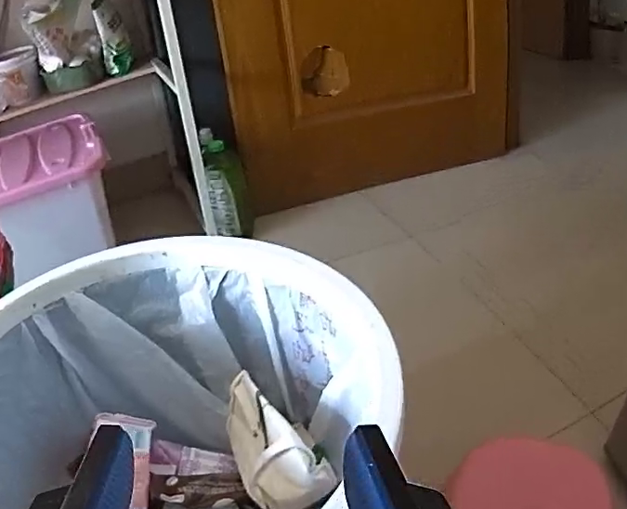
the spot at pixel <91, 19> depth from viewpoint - 114.3cm.
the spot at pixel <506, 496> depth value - 53.9cm.
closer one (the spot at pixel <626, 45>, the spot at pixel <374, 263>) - The spot at pixel <374, 263>.
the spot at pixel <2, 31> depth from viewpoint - 119.4cm.
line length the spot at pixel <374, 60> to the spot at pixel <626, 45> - 207.7cm.
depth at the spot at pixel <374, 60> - 130.2cm.
